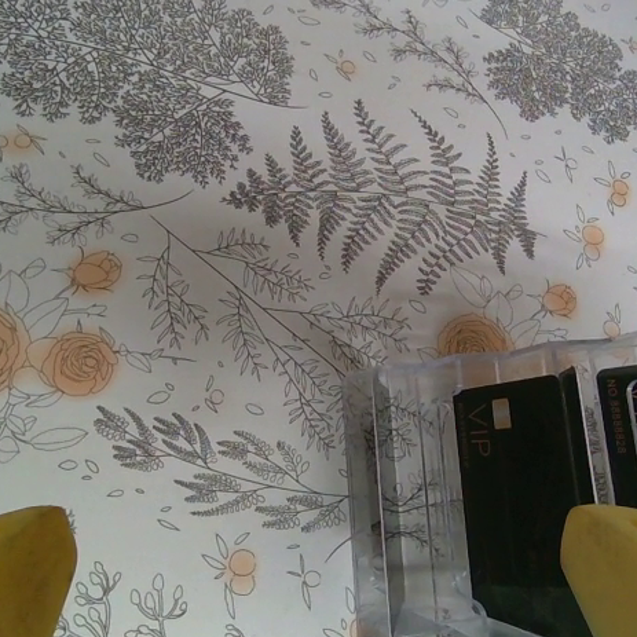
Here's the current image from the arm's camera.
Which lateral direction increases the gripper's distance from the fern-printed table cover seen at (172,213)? Right.
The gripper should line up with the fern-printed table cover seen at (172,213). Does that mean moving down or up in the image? Up.
